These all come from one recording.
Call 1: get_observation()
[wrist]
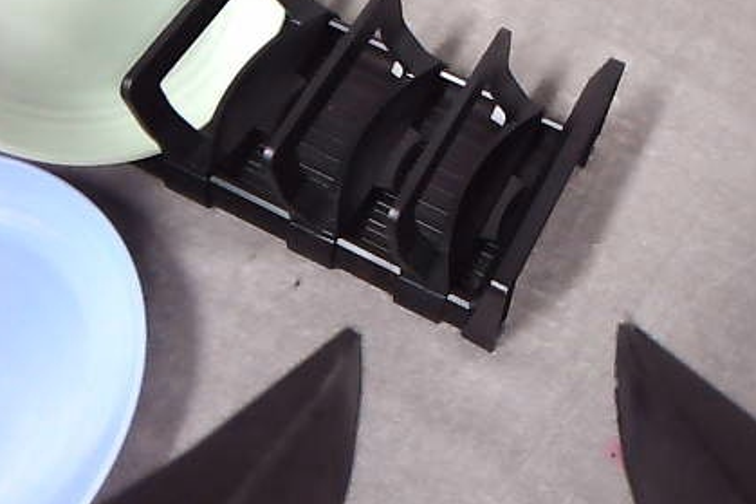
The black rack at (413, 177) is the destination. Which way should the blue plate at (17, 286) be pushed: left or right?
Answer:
right
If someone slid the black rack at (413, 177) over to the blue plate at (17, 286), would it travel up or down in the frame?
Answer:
down
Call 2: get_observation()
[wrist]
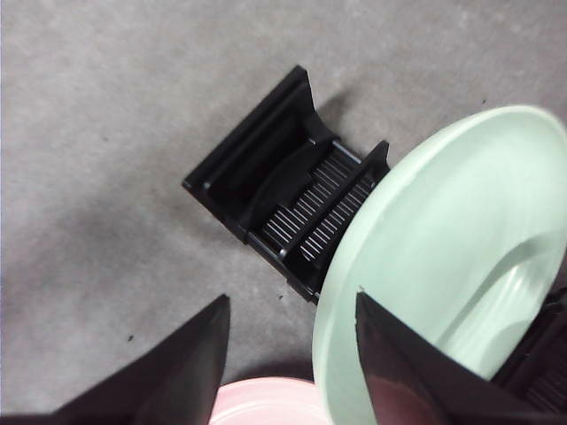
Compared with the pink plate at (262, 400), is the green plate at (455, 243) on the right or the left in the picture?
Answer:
right
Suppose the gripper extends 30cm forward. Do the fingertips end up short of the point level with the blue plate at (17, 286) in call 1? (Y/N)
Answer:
N
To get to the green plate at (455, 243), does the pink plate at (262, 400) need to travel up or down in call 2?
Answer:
up
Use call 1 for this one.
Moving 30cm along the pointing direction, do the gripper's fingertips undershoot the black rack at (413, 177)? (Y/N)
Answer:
N
